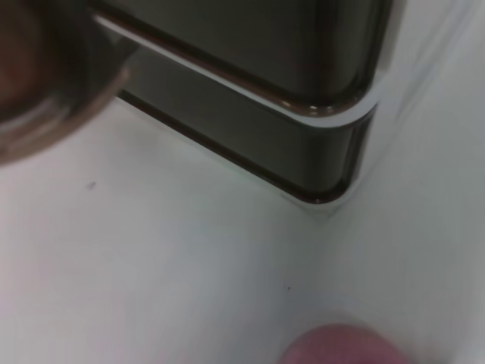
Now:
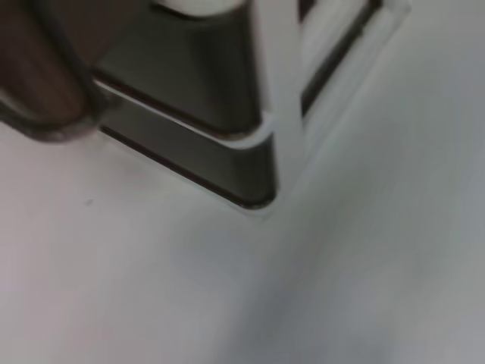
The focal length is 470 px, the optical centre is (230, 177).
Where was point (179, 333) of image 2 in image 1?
out of view
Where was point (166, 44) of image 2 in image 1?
out of view
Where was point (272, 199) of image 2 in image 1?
[344, 190]
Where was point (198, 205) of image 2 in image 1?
[237, 193]
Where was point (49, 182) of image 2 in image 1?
[39, 156]
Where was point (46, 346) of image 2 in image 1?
out of view
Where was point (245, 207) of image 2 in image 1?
[304, 199]
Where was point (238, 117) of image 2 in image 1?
[337, 79]
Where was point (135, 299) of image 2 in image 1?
[154, 318]
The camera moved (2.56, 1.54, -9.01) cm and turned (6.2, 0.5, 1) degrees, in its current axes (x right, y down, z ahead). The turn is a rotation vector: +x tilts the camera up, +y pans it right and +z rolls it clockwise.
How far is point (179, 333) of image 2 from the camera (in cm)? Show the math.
In image 1: out of view, so can't triangulate
Depth ≈ 31.3 cm
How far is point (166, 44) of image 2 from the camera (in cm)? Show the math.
In image 1: out of view, so can't triangulate
Depth ≈ 19.6 cm
